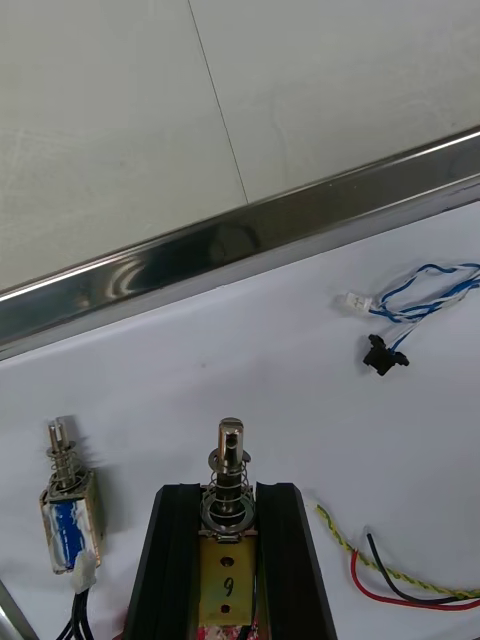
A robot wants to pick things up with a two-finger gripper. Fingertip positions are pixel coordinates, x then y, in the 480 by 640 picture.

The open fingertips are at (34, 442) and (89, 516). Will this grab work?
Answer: No

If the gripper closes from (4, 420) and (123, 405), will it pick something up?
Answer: No

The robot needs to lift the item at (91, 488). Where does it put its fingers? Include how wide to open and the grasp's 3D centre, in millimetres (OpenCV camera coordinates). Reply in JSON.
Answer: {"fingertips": [[18, 518], [133, 504]], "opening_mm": 39, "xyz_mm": [-54, 71, 137]}

